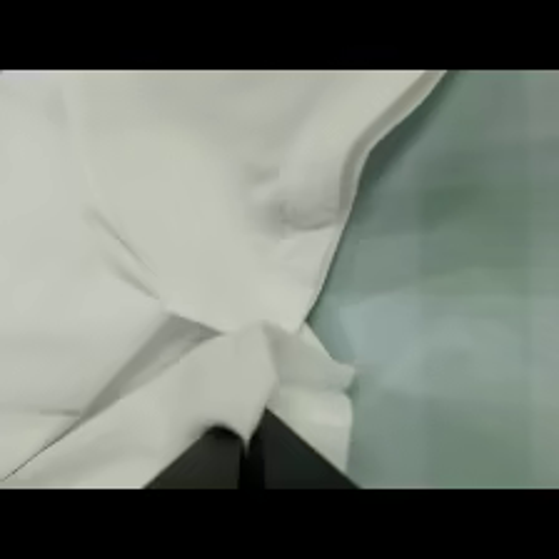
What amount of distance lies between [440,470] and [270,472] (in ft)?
0.376

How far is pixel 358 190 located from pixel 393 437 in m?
0.104

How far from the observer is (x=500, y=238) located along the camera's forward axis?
20.0 centimetres

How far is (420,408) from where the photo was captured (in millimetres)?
230

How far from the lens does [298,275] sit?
0.787 ft

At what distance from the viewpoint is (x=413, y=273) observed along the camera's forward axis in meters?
0.222

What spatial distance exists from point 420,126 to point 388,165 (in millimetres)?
18

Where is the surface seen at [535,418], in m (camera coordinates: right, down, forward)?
(0.104, 0.038, 0.204)

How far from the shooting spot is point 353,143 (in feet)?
0.705

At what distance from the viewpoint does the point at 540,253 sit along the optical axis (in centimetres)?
19.3

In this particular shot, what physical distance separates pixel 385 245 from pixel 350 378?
0.192 ft

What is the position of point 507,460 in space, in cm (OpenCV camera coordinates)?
(9.8, 5.5, 21.2)

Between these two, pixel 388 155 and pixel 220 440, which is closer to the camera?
pixel 220 440

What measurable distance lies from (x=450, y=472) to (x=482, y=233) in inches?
3.74

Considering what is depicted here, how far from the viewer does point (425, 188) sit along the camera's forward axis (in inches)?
8.38

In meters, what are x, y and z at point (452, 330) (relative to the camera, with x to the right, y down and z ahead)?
(0.079, 0.008, 0.216)

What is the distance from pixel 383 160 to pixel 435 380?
0.088 meters

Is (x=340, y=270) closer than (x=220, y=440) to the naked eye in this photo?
No

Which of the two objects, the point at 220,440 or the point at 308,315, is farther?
the point at 308,315

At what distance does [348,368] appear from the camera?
0.799ft

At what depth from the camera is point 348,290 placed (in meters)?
0.241
